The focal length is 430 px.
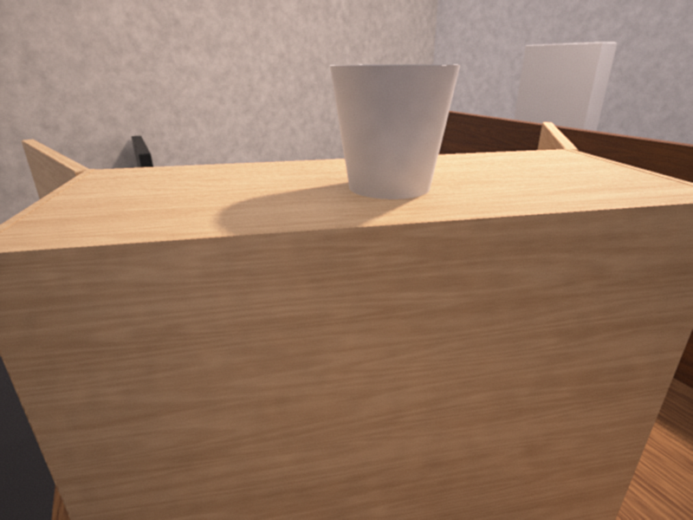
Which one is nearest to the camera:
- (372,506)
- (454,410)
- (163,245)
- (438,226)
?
(163,245)

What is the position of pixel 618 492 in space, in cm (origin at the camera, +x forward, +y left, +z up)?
(44.0, -28.0, -24.0)

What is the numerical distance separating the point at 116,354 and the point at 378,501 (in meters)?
0.253

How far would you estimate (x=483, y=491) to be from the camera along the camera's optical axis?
396 mm

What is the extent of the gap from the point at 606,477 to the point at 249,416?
36.5 centimetres

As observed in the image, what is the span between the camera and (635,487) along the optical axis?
21.53 inches

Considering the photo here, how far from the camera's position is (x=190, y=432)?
0.993ft

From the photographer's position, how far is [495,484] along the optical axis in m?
0.395

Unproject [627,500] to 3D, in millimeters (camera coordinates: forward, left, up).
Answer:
(531, -350, -299)

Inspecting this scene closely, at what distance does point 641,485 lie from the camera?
549 millimetres

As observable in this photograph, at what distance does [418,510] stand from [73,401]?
301mm

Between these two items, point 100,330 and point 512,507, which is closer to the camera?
point 100,330

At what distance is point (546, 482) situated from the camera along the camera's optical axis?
40.9 centimetres

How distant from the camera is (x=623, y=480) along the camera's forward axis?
433mm

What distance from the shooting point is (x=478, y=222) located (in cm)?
27.6

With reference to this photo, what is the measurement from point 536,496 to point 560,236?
0.277 meters

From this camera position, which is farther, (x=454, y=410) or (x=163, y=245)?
(x=454, y=410)

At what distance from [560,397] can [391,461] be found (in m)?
0.153

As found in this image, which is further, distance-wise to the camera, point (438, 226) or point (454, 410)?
point (454, 410)

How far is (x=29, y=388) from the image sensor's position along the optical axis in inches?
10.41

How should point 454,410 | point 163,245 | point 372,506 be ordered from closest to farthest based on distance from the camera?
point 163,245, point 454,410, point 372,506

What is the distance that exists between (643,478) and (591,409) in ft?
0.965

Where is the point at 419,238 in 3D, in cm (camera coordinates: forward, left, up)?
(27.3, -4.7, 1.4)
